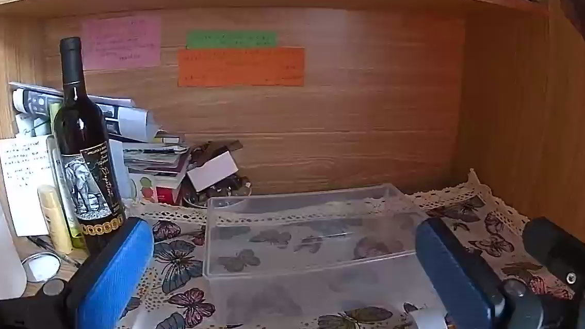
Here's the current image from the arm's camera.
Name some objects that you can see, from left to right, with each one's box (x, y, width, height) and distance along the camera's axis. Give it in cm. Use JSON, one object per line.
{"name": "dark wine bottle", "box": [53, 37, 72, 217], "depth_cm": 30.5}
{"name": "orange sticky note", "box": [178, 47, 126, 40], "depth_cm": 49.9}
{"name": "clear plastic box", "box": [204, 184, 241, 140], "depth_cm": 38.9}

